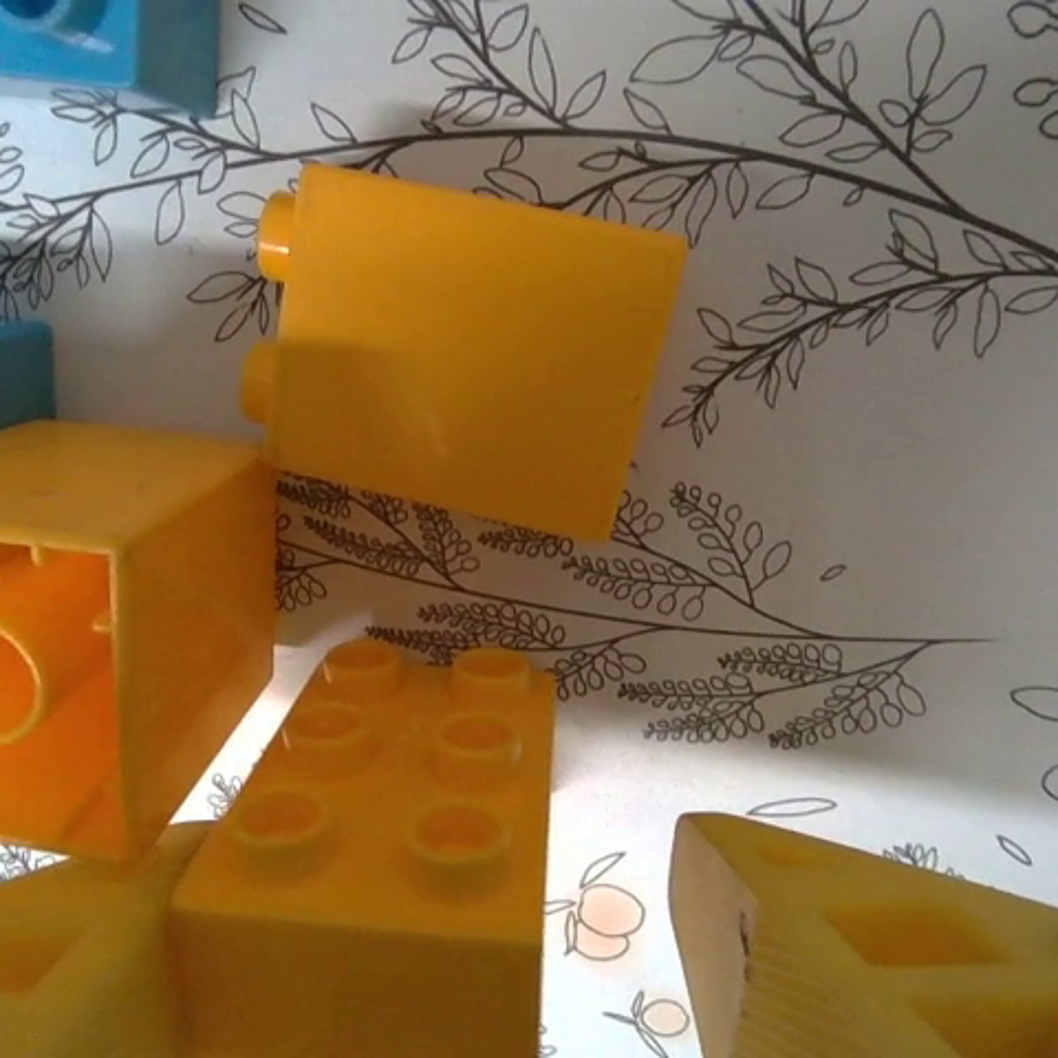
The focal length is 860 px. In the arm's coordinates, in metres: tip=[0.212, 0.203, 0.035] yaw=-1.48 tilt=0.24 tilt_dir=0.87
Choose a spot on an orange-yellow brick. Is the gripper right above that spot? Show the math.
Orange-yellow brick: at (360, 904)
Where the gripper would land: (453, 856)
Offset right in the image ≈ -0.004 m
Offset up in the image ≈ 0.013 m (as if seen from straight overhead; perspective puts the point's pixel below the landing spot)
Image right, in the arm's axes = (cos(yaw), sin(yaw)) = (cos(-1.48), sin(-1.48)) = (0.091, -0.996)
Image up, in the arm's axes = (-sin(yaw), cos(yaw)) = (0.996, 0.091)
Move = offset right · image right + offset up · image up = -0.004 · (0.091, -0.996) + 0.013 · (0.996, 0.091) = (0.013, 0.005) m
Goal = tip + move = (0.212, 0.203) + (0.013, 0.005) = (0.225, 0.208) m
Length of the move = √(0.013² + 0.005²) = 0.014 m
Lined up (within 0.02 m)? 0.014 < 0.02, so yes
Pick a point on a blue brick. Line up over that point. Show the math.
Blue brick: at (150, 49)
Where the gripper would land: (453, 856)
Offset right in the image ≈ -0.029 m
Offset up in the image ≈ 0.082 m
Image right, in the arm's axes = (cos(yaw), sin(yaw)) = (cos(-1.48), sin(-1.48)) = (0.091, -0.996)
Image up, in the arm's axes = (-sin(yaw), cos(yaw)) = (0.996, 0.091)
Move = offset right · image right + offset up · image up = -0.029 · (0.091, -0.996) + 0.082 · (0.996, 0.091) = (0.079, 0.036) m
Goal = tip + move = (0.212, 0.203) + (0.079, 0.036) = (0.291, 0.239) m
Length of the move = √(0.079² + 0.036²) = 0.087 m
Already lined up (within 0.02 m)? 0.087 ≥ 0.02, so no
